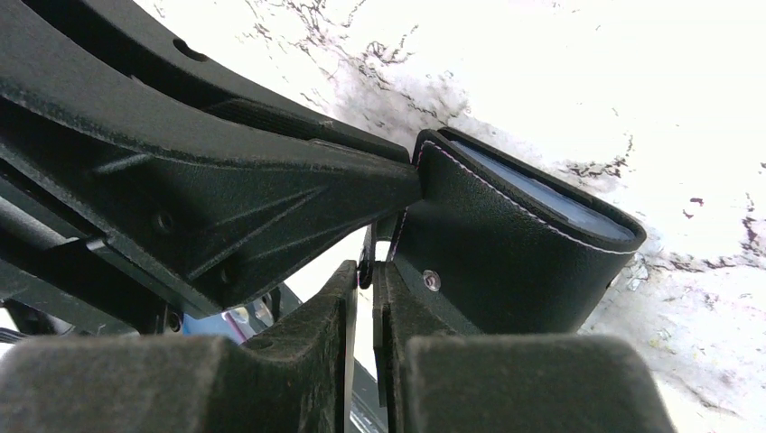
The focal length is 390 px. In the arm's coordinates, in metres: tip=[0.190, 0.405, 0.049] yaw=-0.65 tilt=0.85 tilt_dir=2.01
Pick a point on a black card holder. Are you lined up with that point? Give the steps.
Black card holder: pixel (511, 247)
Going straight down, the gripper lands at: (392, 252)
Gap right in the picture ~ 0.048 m
Gap up in the picture ~ 0.024 m
Picture right, in the arm's axes = (cos(yaw), sin(yaw)) = (cos(-0.65), sin(-0.65)) = (0.796, -0.605)
Picture up, in the arm's axes = (-sin(yaw), cos(yaw)) = (0.605, 0.796)
Move = gap right * picture right + gap up * picture up = 0.048 * (0.796, -0.605) + 0.024 * (0.605, 0.796) = (0.053, -0.010) m
Goal = tip + move = (0.190, 0.405) + (0.053, -0.010) = (0.243, 0.395) m
Length of the move = sqrt(0.053**2 + (-0.010)**2) = 0.054 m
Lined up (within 0.02 m)? 0.054 >= 0.02, so no
